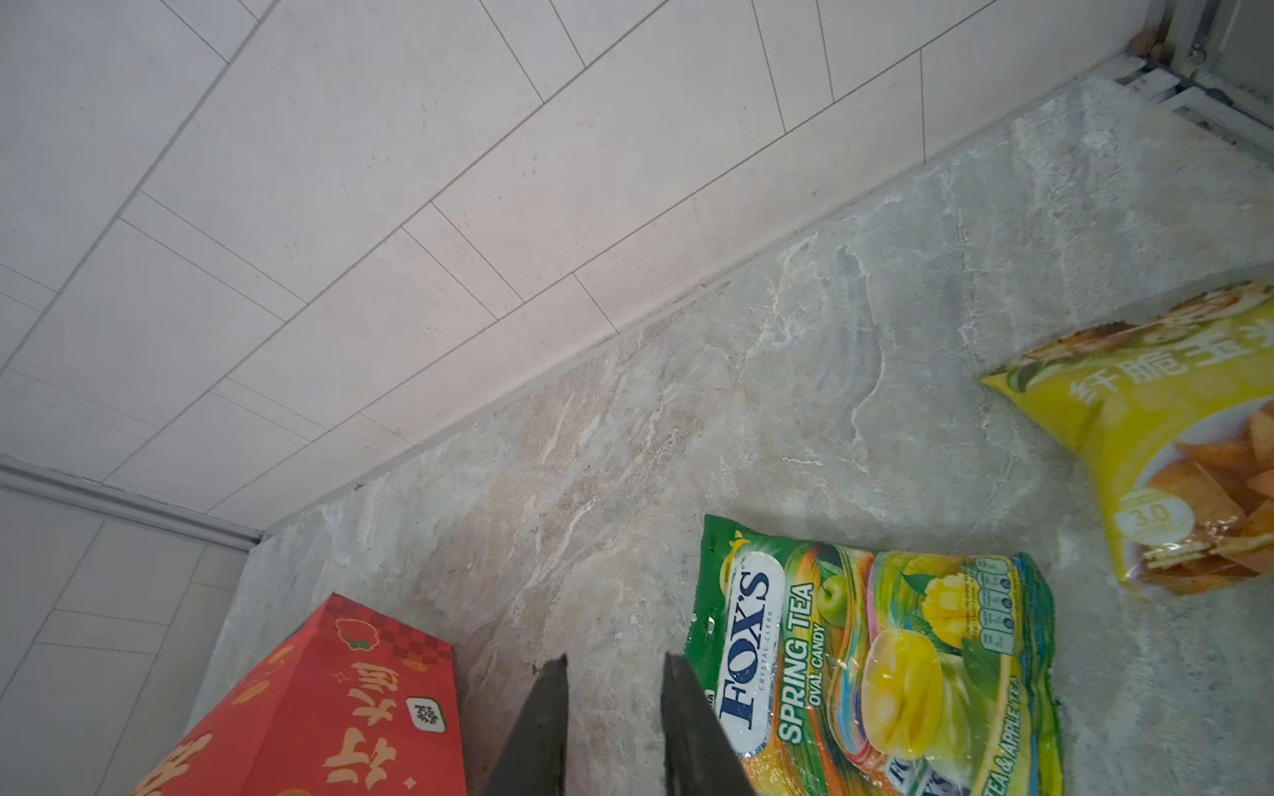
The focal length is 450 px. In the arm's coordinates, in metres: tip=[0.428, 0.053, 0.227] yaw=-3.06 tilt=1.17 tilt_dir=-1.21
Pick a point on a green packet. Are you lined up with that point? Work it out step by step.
Green packet: at (873, 664)
Where the gripper would land, going straight down: (808, 731)
Gap right in the image ≈ 0.036 m
Gap up in the image ≈ 0.023 m
Image right, in the arm's axes = (cos(yaw), sin(yaw)) = (cos(-3.06), sin(-3.06)) = (-0.997, -0.082)
Image up, in the arm's axes = (-sin(yaw), cos(yaw)) = (0.082, -0.997)
Move = gap right × image right + gap up × image up = 0.036 × (-0.997, -0.082) + 0.023 × (0.082, -0.997) = (-0.034, -0.026) m
Target = tip + move = (0.428, 0.053) + (-0.034, -0.026) = (0.394, 0.027) m
Length of the move = √((-0.034)² + (-0.026)²) = 0.043 m
Lined up (within 0.02 m)? 0.043 ≥ 0.02, so no
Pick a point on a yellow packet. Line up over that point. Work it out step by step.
Yellow packet: at (1121, 391)
Where the gripper would land, going straight down: (808, 731)
Gap right in the image ≈ 0.165 m
Gap up in the image ≈ 0.113 m
Image right, in the arm's axes = (cos(yaw), sin(yaw)) = (cos(-3.06), sin(-3.06)) = (-0.997, -0.082)
Image up, in the arm's axes = (-sin(yaw), cos(yaw)) = (0.082, -0.997)
Move = gap right × image right + gap up × image up = 0.165 × (-0.997, -0.082) + 0.113 × (0.082, -0.997) = (-0.155, -0.126) m
Target = tip + move = (0.428, 0.053) + (-0.155, -0.126) = (0.273, -0.073) m
Length of the move = √((-0.155)² + (-0.126)²) = 0.200 m
Lined up already (within 0.02 m)? 0.200 ≥ 0.02, so no
